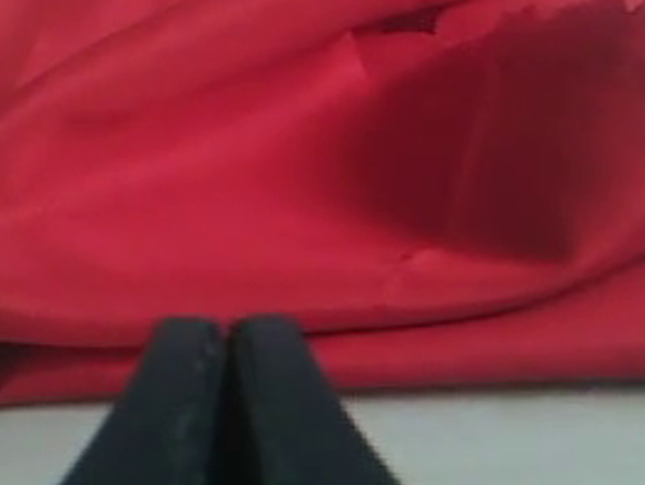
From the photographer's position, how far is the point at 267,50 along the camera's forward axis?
425mm

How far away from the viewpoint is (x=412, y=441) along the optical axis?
0.38 metres

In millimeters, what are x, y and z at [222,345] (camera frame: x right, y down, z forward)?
(-9, 9, 110)

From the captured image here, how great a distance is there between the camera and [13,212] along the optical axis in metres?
0.38

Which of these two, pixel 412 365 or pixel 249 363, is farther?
pixel 412 365

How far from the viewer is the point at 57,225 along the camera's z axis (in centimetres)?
39.6

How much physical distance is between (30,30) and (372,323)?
8.89 inches

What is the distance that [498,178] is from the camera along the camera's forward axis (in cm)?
40.6

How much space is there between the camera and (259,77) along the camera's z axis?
0.44 meters

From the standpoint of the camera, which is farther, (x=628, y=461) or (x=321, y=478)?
(x=628, y=461)

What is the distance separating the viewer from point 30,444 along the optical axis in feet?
1.20

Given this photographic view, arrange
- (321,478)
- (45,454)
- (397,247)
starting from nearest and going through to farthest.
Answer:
(321,478) → (45,454) → (397,247)

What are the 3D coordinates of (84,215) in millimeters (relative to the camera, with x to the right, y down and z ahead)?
(-79, -9, 403)

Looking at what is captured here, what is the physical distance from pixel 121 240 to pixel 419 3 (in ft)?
0.47

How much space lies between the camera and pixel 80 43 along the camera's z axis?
51.3 cm

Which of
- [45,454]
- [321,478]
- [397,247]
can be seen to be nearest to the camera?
[321,478]

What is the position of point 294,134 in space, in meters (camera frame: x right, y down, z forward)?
(-0.010, -0.040, 0.450)

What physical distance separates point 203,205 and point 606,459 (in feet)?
0.51

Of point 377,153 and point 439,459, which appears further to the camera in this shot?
point 377,153

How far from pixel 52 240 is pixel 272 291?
73 millimetres

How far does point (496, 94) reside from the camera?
41.8 cm

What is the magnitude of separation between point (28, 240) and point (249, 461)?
304 millimetres

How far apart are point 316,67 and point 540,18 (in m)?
0.08
